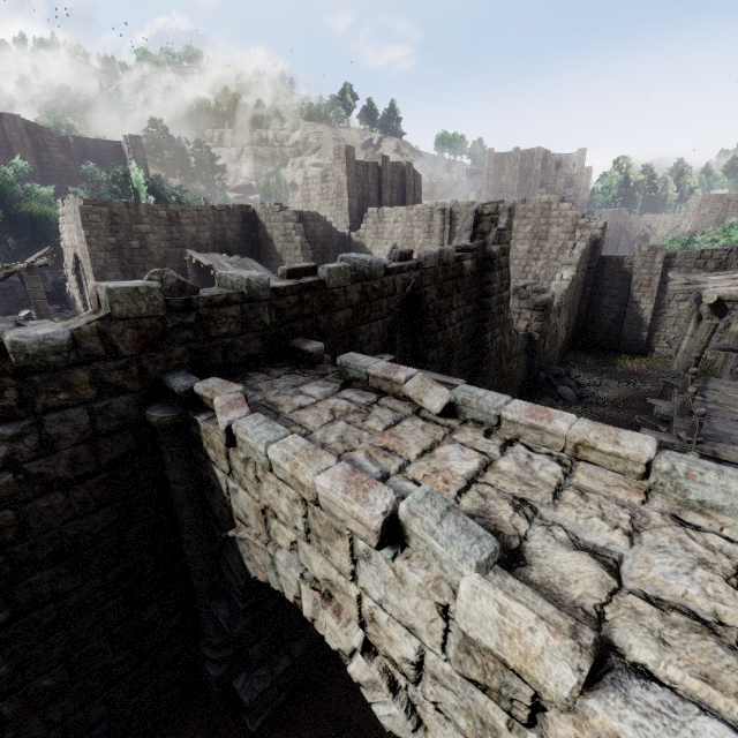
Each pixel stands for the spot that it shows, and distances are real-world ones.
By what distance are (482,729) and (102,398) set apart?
4258mm

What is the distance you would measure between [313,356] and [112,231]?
20.5 m

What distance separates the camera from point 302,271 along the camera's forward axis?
611 centimetres

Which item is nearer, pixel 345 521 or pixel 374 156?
pixel 345 521

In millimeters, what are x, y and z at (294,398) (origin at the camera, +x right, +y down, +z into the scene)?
(-857, 339, 4250)

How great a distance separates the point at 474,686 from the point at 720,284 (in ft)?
46.9

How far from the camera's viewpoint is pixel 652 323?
22375 mm

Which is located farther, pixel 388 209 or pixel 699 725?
pixel 388 209

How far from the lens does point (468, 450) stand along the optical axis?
3.20 m

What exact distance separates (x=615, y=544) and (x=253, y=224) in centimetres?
2776

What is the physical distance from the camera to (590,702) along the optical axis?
4.91ft

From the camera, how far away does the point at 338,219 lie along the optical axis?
110 feet

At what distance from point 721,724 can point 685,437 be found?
8.70 meters

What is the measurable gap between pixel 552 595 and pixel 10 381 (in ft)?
15.0

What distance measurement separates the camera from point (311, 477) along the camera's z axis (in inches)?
98.2

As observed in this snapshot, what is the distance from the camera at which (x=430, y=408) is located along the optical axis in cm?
372

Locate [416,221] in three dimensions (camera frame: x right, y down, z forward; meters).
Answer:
(3.70, -11.36, 28.50)

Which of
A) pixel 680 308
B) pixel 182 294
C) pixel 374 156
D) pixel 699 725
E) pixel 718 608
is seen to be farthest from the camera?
pixel 374 156

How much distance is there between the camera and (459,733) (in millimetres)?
2174

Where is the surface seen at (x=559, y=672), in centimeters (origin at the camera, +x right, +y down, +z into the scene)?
(79, 125, 152)

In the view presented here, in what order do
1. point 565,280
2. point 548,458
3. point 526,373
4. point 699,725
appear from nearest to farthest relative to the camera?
point 699,725
point 548,458
point 526,373
point 565,280

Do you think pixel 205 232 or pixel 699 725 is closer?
pixel 699 725

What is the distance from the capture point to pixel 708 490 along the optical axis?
2.47 meters
